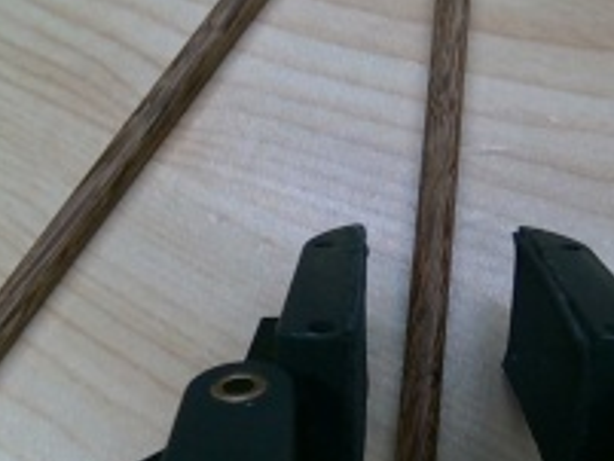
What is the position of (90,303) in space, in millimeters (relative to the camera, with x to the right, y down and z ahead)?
(-38, 13, 122)

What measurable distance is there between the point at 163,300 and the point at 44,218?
0.03m

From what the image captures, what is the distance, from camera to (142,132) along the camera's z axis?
137mm

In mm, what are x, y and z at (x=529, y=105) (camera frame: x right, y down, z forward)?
(44, -25, 129)

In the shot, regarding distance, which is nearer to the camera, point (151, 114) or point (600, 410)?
point (600, 410)

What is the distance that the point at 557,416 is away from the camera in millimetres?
74

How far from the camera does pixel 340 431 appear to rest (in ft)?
0.24

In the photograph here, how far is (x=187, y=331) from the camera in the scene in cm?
11.7

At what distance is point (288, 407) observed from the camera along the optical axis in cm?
6.6

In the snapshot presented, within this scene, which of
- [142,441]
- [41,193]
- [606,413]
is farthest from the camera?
[41,193]

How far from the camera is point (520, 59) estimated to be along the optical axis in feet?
0.44

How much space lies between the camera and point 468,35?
0.14 meters

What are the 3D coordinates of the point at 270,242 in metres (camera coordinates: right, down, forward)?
(-0.006, 0.002, 0.123)

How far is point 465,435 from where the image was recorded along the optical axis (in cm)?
10.3

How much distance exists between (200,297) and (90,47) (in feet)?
0.21

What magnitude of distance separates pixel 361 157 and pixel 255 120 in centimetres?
2.3

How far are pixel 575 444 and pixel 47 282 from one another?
95 mm

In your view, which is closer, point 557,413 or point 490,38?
point 557,413

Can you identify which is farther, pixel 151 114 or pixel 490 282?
pixel 151 114

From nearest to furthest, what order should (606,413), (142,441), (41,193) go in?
(606,413), (142,441), (41,193)

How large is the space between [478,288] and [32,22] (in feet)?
0.37

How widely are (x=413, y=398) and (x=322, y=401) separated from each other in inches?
1.54

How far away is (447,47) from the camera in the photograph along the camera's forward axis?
13.8 cm
